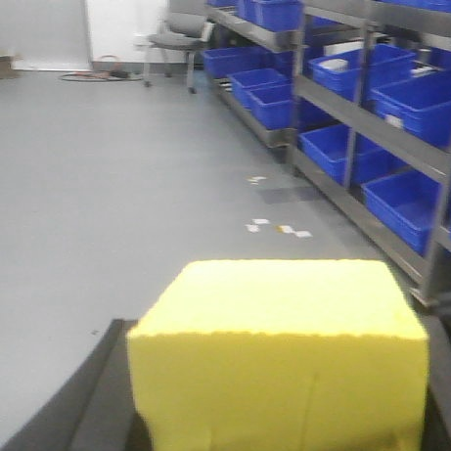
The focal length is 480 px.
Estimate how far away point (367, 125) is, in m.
2.003
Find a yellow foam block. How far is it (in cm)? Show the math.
Position in the image: (277, 333)
Edge pixels: (129, 364), (428, 364)
Apparent span = 428 - 129 = 299 px
Physical span ≈ 5.0 cm
Distance = focal length * physical span / apparent span = 480 * 5.0 / 299 = 8.0 cm
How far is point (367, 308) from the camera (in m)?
0.088
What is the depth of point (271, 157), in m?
2.933
